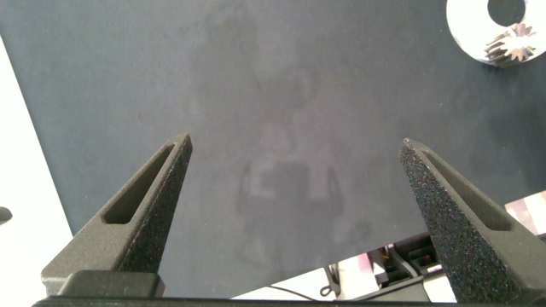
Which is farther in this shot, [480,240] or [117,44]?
[117,44]

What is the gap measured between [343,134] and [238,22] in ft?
0.638

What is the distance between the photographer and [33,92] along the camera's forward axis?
360mm

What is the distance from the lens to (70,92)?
358 mm

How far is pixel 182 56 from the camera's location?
13.92 inches

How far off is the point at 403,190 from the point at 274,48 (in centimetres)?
24.3

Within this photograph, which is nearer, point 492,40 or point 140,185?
point 140,185

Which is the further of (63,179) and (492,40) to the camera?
(63,179)

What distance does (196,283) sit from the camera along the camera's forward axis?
0.359m

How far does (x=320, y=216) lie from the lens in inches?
13.92

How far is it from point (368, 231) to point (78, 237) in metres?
0.338

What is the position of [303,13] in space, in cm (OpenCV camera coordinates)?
(3.8, -17.6, 34.6)

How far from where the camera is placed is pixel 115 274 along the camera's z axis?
6.0 cm

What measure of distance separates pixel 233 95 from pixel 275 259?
0.712 feet

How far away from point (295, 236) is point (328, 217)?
0.049 m

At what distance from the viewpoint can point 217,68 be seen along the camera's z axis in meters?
0.353

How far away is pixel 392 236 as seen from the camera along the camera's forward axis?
1.148ft

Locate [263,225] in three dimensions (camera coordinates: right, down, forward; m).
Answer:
(-0.012, 0.093, 0.356)

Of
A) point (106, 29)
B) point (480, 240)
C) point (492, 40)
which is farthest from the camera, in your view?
point (106, 29)

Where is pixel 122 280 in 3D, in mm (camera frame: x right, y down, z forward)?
(-32, 28, 59)

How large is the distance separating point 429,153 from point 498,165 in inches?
12.57

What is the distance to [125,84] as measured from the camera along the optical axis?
0.356 meters

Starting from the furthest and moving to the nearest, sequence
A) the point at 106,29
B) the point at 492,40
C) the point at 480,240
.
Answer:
the point at 106,29
the point at 492,40
the point at 480,240
